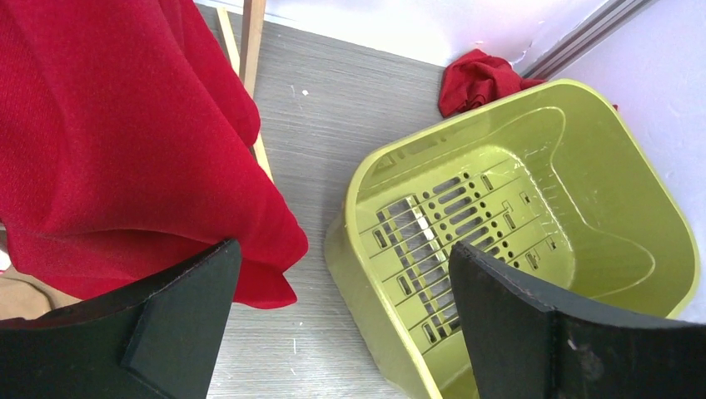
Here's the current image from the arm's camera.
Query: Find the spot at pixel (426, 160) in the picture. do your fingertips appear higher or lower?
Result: Lower
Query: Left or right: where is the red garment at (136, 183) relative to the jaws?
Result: Left
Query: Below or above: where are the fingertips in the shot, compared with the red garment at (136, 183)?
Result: Below
